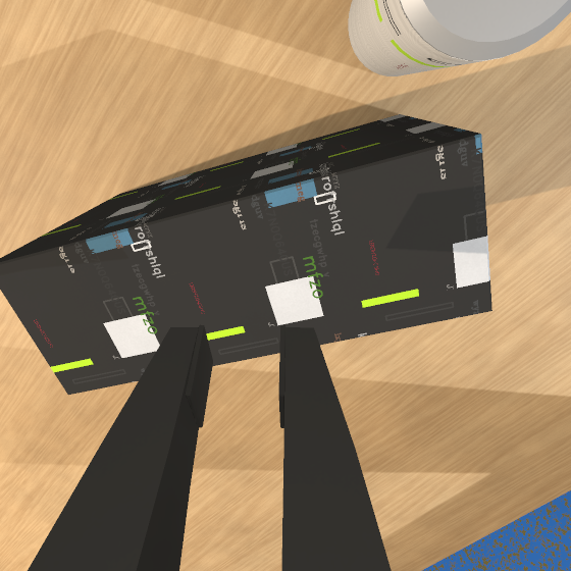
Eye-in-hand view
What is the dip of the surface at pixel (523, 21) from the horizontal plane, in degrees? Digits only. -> 0
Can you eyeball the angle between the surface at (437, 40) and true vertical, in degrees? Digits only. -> 44
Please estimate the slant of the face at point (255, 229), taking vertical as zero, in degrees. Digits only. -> 90
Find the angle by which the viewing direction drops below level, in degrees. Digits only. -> 64
